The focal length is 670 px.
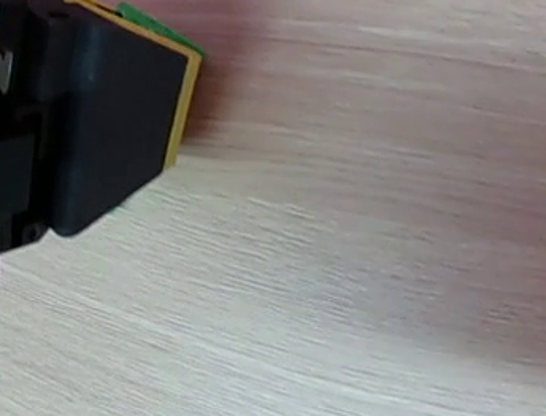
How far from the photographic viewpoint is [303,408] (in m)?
0.192

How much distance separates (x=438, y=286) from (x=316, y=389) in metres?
0.047

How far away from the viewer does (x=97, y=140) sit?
0.163 meters

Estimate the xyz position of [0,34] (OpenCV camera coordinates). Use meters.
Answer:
(-0.062, -0.038, 0.136)

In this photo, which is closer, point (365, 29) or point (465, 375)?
point (465, 375)

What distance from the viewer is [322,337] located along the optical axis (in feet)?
0.631

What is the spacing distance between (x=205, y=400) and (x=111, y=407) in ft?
0.130

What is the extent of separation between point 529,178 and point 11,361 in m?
0.202

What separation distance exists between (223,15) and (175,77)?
56 millimetres

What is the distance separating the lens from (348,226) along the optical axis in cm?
19.3

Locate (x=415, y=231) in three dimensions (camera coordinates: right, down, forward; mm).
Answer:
(39, 6, 185)

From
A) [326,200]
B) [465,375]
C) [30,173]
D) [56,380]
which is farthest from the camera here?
[56,380]

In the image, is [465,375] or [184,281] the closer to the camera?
[465,375]

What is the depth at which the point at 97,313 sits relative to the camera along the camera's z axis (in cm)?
23.0

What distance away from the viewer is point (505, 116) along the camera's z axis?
0.177 metres

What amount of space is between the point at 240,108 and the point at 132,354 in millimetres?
90

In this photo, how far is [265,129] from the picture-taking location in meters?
0.209

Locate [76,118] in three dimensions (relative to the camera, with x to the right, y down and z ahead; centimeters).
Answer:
(-4.8, -2.1, 15.6)

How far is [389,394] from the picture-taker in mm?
182

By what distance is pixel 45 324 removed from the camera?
24.1 cm

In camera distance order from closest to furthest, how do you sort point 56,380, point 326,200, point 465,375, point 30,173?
point 30,173 → point 465,375 → point 326,200 → point 56,380

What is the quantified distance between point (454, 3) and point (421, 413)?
11.9 centimetres
